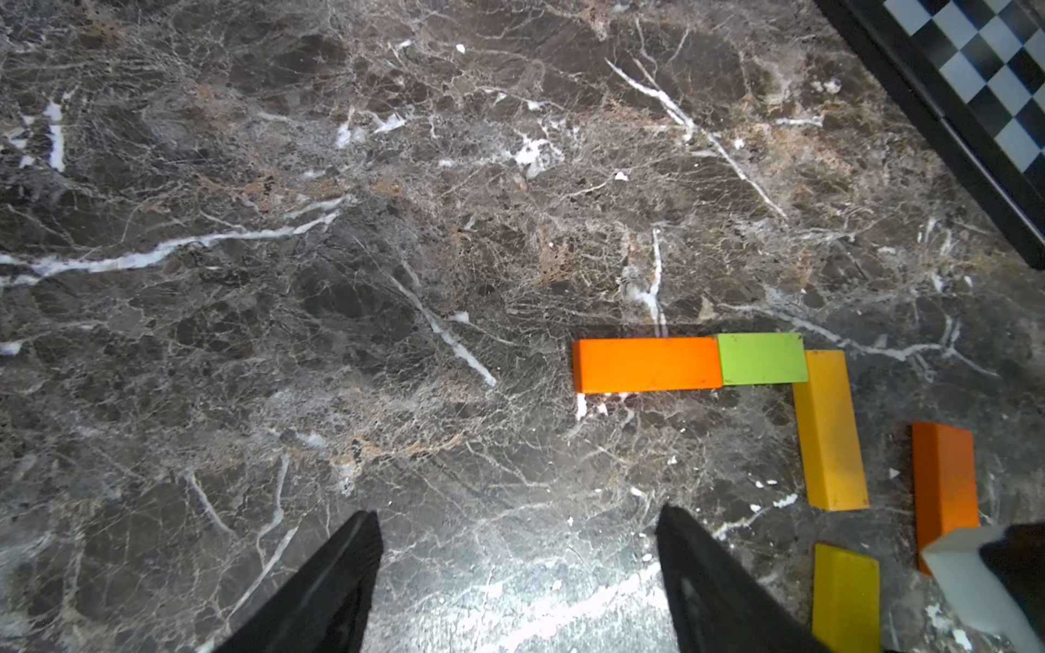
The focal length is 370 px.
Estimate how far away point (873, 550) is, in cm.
23.3
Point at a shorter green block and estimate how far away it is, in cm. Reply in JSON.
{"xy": [760, 357], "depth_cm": 22.7}
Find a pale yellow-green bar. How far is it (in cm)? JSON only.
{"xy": [847, 572], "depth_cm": 21.2}
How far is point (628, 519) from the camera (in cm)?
21.2
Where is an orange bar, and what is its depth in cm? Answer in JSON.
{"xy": [629, 363], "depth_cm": 21.3}
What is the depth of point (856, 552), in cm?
23.1
